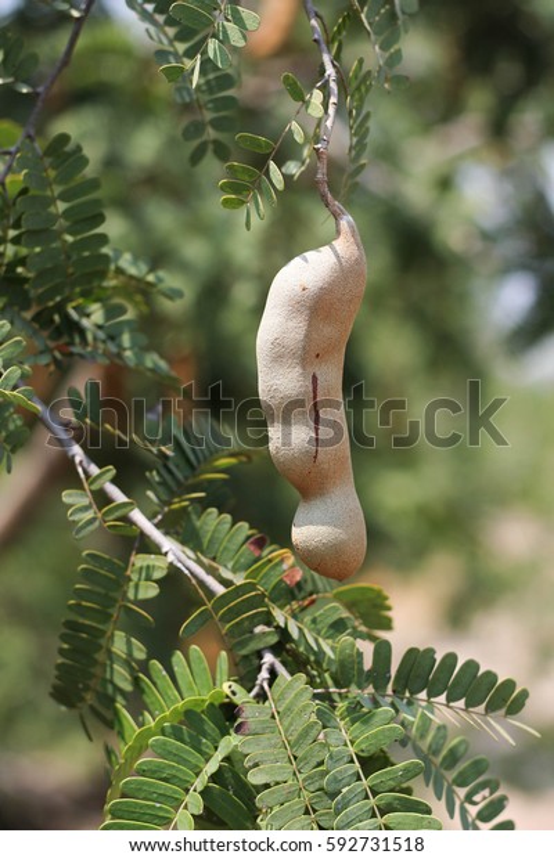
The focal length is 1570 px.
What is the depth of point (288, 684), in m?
0.44
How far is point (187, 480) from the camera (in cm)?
51.6
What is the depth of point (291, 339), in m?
0.43
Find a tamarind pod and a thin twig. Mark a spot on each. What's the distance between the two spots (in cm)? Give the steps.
Tamarind pod: at (315, 395), depth ≈ 43.1 cm
Thin twig: at (151, 532), depth ≈ 46.9 cm
Offset across the image ≈ 6.2 cm
Depth offset = 46.9 - 43.1 = 3.8 cm
Distance = √(offset across the image² + depth offset²) = √(6.2² + 3.8²) = 7.3 cm
